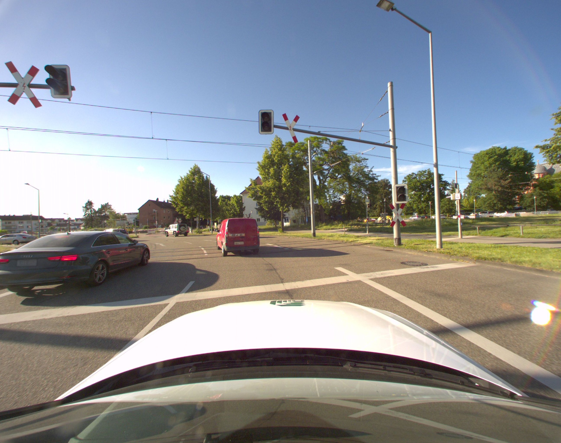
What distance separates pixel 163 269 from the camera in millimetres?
7110

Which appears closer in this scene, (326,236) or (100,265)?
(100,265)

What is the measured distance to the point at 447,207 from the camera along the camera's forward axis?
60.1 metres

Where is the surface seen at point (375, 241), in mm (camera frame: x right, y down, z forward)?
(5923, 1334, 13650)

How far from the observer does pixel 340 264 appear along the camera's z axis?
7.00 meters

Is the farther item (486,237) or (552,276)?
(486,237)

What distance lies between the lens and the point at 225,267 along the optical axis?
7218 millimetres

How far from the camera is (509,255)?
22.5 feet

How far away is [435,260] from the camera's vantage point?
23.9 feet

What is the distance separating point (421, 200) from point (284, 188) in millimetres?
66676

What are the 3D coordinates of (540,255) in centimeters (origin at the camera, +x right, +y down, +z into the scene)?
(791, 107, 649)

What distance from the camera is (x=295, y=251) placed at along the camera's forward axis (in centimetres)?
1030

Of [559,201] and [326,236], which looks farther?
[559,201]

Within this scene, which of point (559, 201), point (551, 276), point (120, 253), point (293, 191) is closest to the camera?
point (551, 276)

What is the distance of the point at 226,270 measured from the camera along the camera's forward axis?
6741 millimetres

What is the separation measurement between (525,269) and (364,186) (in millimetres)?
31756

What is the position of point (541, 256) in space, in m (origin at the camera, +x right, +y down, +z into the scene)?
(7.76, 1.08, 6.34)

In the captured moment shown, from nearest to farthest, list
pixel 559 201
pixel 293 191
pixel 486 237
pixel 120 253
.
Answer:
pixel 120 253 → pixel 486 237 → pixel 293 191 → pixel 559 201

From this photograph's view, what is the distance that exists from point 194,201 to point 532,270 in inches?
1434

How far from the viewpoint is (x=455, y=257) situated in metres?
7.43

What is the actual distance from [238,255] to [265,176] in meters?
16.5

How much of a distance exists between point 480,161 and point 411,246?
91042 mm

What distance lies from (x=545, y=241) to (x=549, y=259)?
5.98m
